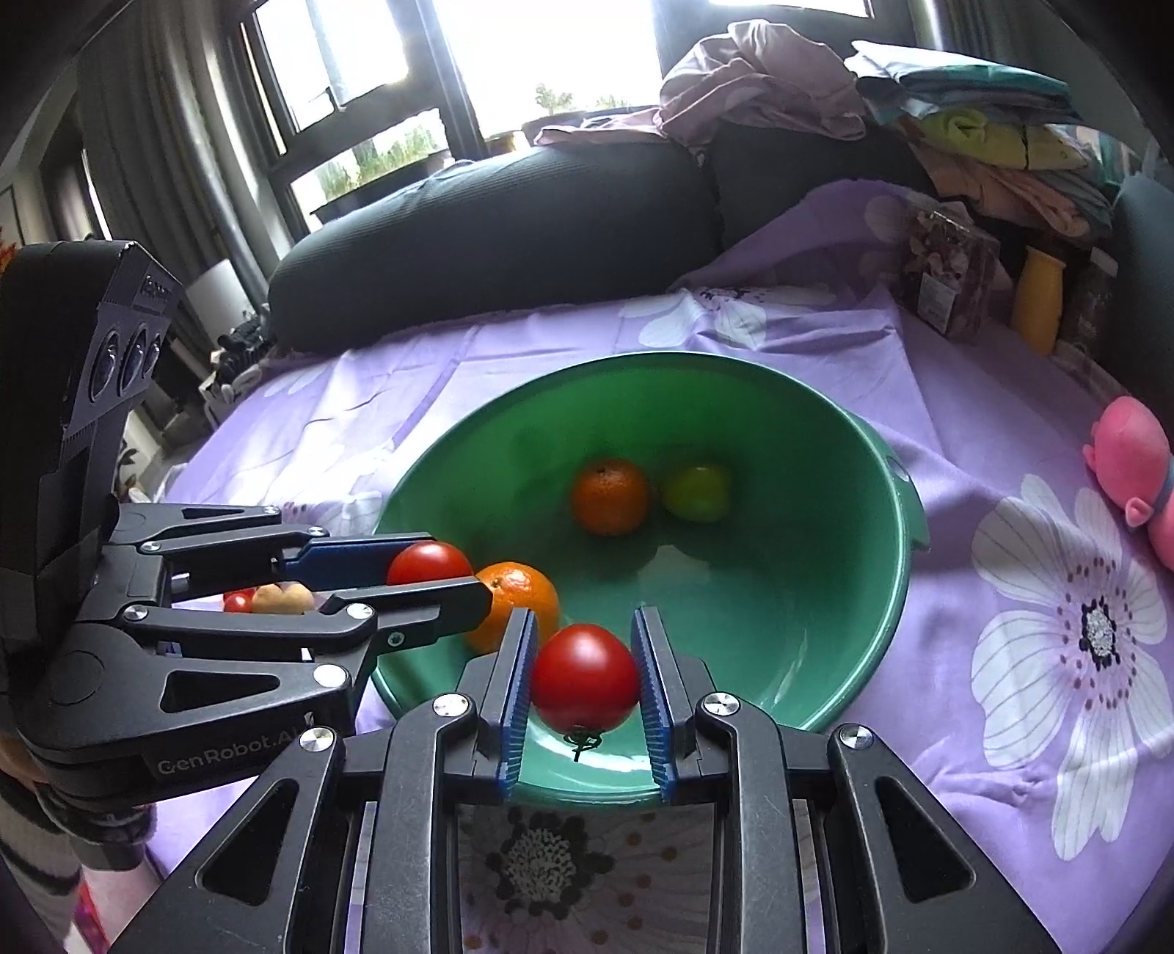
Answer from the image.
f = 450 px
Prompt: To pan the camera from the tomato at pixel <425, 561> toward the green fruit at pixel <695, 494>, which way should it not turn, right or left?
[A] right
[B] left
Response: B

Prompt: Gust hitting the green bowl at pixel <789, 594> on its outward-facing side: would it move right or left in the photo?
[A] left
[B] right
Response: A

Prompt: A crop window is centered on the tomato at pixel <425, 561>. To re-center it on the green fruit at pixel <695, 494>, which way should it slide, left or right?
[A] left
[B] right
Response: B

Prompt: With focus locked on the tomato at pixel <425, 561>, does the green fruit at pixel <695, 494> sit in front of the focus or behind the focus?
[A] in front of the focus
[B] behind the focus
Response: B

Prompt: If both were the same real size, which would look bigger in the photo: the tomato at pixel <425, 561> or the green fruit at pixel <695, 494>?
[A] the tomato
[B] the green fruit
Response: A

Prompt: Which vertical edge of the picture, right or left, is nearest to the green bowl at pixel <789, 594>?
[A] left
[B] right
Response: B

